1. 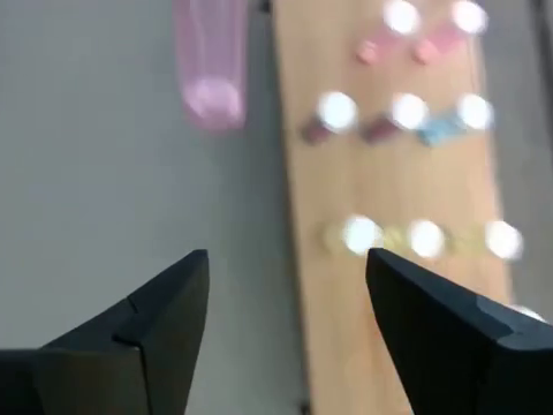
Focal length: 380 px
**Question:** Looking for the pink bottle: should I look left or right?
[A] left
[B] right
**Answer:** [B]

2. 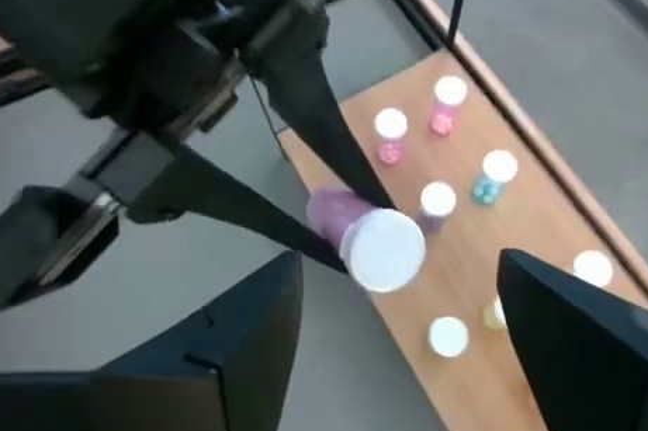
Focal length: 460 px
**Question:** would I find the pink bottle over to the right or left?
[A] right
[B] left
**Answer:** [A]

